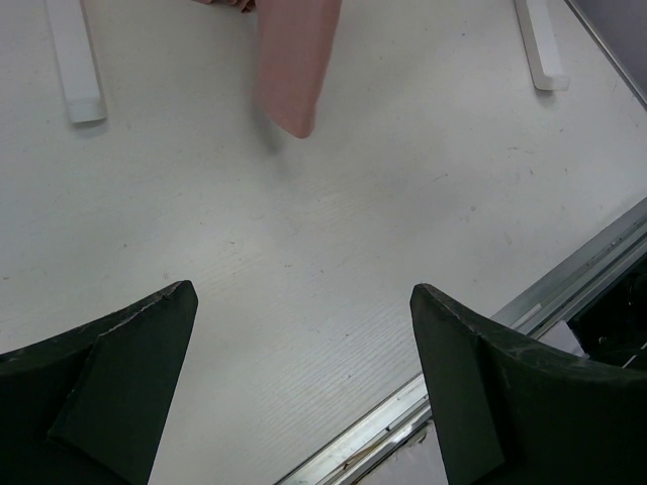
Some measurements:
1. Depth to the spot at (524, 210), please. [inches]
18.1 in
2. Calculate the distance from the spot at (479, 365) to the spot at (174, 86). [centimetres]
40.7 cm
